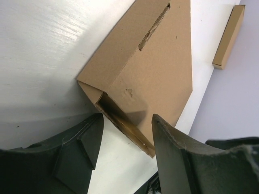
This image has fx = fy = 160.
Q: Figure out whether the box seen at (158,73) lies left or right of the hand.
A: right
Q: How far must the end effector move forward until its tips are level with the box seen at (158,73) (cm)?
A: 3.2
